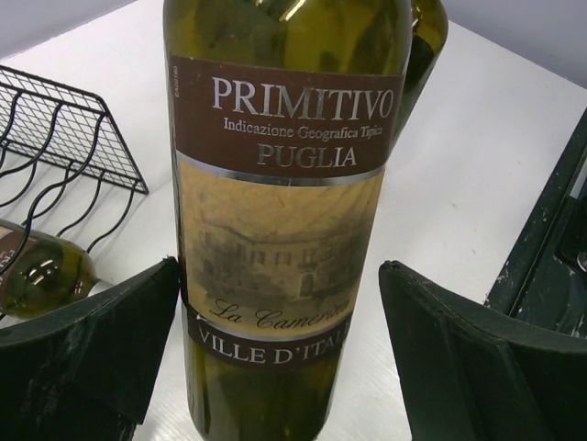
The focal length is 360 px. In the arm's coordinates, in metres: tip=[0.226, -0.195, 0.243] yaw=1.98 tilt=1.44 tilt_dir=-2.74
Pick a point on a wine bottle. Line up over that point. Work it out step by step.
Wine bottle: pixel (431, 20)
Going straight down, the gripper lands at: (280, 270)
Offset right in the image ≈ 0.125 m
Offset up in the image ≈ 0.248 m
Image right, in the arm's axes = (cos(yaw), sin(yaw)) = (cos(1.98), sin(1.98)) = (-0.398, 0.917)
Image up, in the arm's axes = (-sin(yaw), cos(yaw)) = (-0.917, -0.398)
Move = offset right × image right + offset up × image up = 0.125 × (-0.398, 0.917) + 0.248 × (-0.917, -0.398) = (-0.277, 0.016) m
Target = tip + move = (0.226, -0.195) + (-0.277, 0.016) = (-0.051, -0.179) m
Distance to move = √((-0.277)² + 0.016²) = 0.277 m
Already lined up (within 0.02 m)? 0.277 ≥ 0.02, so no
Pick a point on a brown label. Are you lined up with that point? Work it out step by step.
Brown label: pixel (261, 121)
Going straight down, the gripper lands at: (280, 270)
Offset right in the image ≈ -0.009 m
Offset up in the image ≈ 0.003 m
Image right, in the arm's axes = (cos(yaw), sin(yaw)) = (cos(1.98), sin(1.98)) = (-0.398, 0.917)
Image up, in the arm's axes = (-sin(yaw), cos(yaw)) = (-0.917, -0.398)
Move = offset right × image right + offset up × image up = -0.009 × (-0.398, 0.917) + 0.003 × (-0.917, -0.398) = (0.001, -0.009) m
Target = tip + move = (0.226, -0.195) + (0.001, -0.009) = (0.227, -0.204) m
Distance to move = √(0.001² + (-0.009)²) = 0.009 m
Lined up (within 0.02 m)? 0.009 < 0.02, so yes
